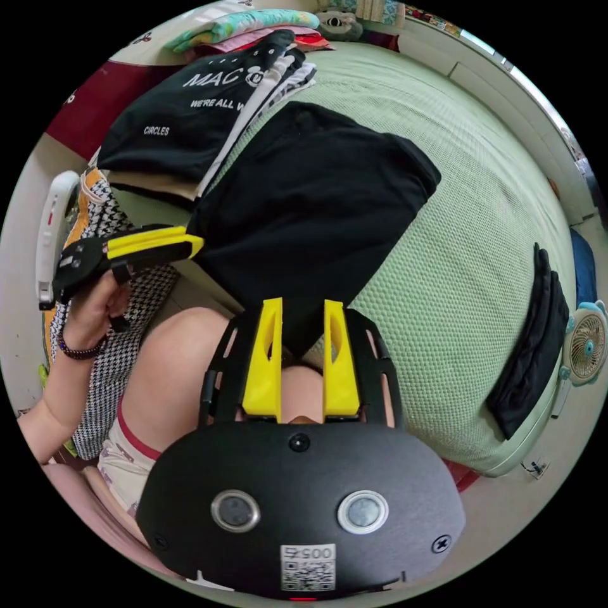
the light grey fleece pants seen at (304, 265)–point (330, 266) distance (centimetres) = can't see any light grey fleece pants
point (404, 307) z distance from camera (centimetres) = 19.4
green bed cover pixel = (456, 265)
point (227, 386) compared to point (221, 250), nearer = point (227, 386)
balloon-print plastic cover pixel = not in frame
